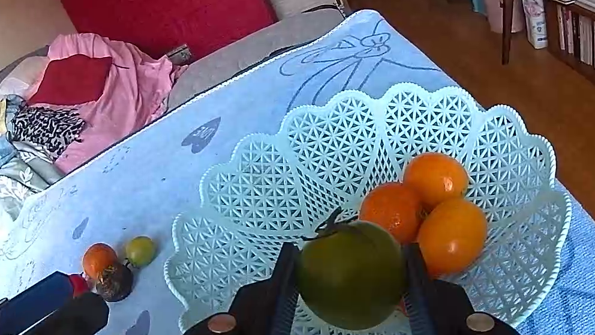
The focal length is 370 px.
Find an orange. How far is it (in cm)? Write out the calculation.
Position in the image: (393, 205)
Edge pixels: (368, 193), (420, 224)
Apparent span = sqrt((420 - 368)^2 + (224 - 193)^2) = 61 px
True span ≈ 3.4 cm
Depth = focal length * true span / apparent span = 370 * 3.4 / 61 = 20.6 cm
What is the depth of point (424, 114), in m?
0.26
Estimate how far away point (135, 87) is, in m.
1.70
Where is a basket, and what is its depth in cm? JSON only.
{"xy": [279, 184], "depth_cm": 26.3}
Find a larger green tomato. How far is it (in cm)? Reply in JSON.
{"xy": [352, 268], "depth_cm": 10.0}
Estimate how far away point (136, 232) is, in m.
0.34
